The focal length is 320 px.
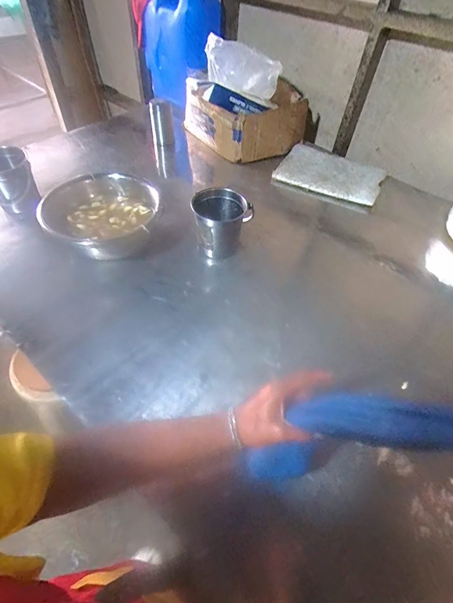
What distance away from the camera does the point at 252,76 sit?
1.074 meters

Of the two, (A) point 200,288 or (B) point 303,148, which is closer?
(A) point 200,288

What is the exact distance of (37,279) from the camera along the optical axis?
78.3 centimetres

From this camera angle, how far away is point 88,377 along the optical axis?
627 millimetres

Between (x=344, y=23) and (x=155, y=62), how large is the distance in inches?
29.60

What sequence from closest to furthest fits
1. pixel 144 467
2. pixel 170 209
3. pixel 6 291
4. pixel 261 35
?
1. pixel 144 467
2. pixel 6 291
3. pixel 170 209
4. pixel 261 35

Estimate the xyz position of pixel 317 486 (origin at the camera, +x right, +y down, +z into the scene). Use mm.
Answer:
(148, 301, 523)

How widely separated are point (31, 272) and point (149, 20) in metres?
1.012

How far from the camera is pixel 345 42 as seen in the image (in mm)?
1072

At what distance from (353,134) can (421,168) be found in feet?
0.909

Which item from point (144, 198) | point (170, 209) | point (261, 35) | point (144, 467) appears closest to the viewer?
point (144, 467)

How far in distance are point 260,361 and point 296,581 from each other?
1.117ft

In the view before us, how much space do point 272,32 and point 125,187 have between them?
79.3 centimetres

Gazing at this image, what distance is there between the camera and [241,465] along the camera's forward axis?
1.461ft

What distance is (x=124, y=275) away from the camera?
81.1 cm

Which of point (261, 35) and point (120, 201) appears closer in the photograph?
point (120, 201)

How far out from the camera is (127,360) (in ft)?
2.140

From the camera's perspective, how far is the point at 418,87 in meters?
1.006

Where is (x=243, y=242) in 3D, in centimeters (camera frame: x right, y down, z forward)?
(4.6, -16.1, 87.3)

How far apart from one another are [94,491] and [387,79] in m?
1.340

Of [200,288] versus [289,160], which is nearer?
[200,288]

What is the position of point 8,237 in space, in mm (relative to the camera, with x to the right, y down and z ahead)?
(-578, -170, 854)

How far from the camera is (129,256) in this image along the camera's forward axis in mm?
817
